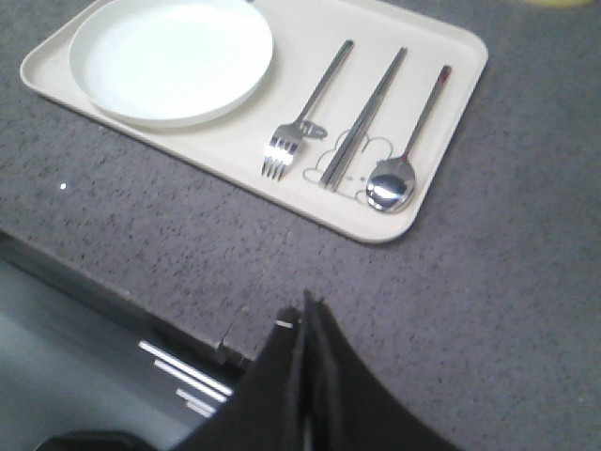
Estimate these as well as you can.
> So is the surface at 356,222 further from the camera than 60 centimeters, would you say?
no
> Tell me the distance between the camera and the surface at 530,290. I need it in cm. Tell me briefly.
The camera depth at the surface at 530,290 is 33.0 centimeters.
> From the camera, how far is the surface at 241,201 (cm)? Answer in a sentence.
The z-distance from the camera to the surface at 241,201 is 36.4 centimeters.
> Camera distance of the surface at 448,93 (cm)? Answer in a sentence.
The estimated depth of the surface at 448,93 from the camera is 43.4 centimeters.
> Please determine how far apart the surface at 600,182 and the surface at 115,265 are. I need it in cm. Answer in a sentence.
A string stretched from the surface at 600,182 to the surface at 115,265 would measure 38.7 centimeters.
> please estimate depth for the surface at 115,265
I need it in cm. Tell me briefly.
The camera depth at the surface at 115,265 is 33.1 centimeters.
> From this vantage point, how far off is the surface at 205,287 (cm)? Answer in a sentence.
From the lens, the surface at 205,287 is about 32.5 centimeters away.
